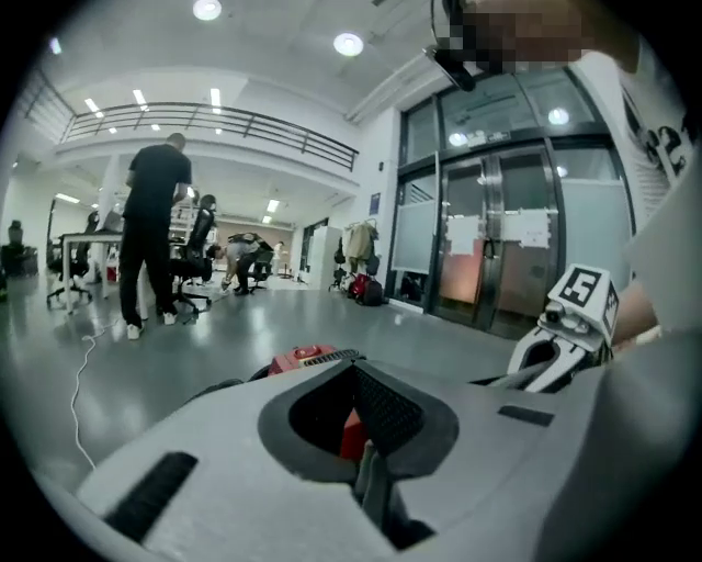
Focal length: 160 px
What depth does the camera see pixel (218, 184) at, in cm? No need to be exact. 331cm from the camera.
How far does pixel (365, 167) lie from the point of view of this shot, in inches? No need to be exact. It's about 140in away.
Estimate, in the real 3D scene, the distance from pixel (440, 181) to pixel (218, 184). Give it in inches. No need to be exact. Around 202in, point to point.
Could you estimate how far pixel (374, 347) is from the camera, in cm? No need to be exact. Maybe 126cm.
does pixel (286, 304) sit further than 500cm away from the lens no
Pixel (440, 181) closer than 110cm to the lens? no
